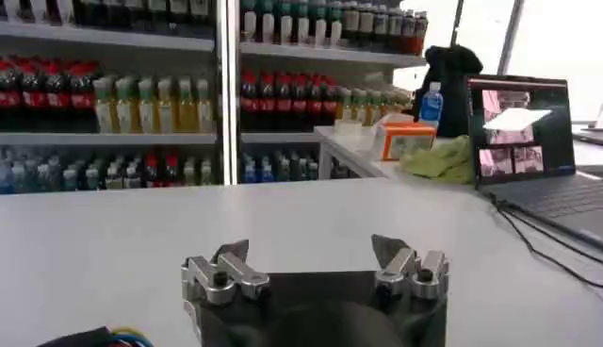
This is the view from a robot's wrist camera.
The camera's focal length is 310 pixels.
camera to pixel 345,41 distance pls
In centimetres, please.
137.4 centimetres or so.

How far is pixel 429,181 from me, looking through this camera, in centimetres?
About 70.1 centimetres from the camera.

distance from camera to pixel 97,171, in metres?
Approximately 1.229 metres.

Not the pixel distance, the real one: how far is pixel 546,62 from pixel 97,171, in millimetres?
3079 millimetres

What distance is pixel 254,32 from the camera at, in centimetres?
The depth is 125.8 centimetres.

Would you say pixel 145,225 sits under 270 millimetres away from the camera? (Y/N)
N.

